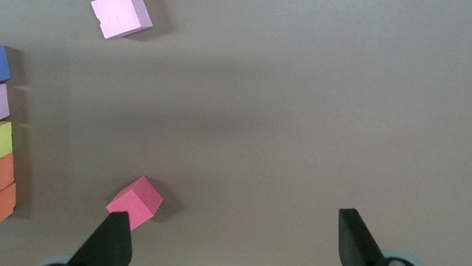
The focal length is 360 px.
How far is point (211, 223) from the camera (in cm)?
66.8
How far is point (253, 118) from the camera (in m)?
0.625
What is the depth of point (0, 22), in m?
0.612
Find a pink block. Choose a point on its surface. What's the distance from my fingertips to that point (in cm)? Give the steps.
Where the fingertips would meet: at (235, 214), depth ~ 16.4 cm
Pink block: at (139, 198), depth ~ 60.0 cm
Forward = object depth - fingertip depth = 60.0 - 16.4 = 43.6 cm
Right of the fingertips ~ -19.1 cm
Down from the fingertips ~ 13.3 cm
Total distance = sqrt(forward**2 + right**2 + down**2) = sqrt(43.6**2 + (-19.1)**2 + 13.3**2) = 49.4 cm
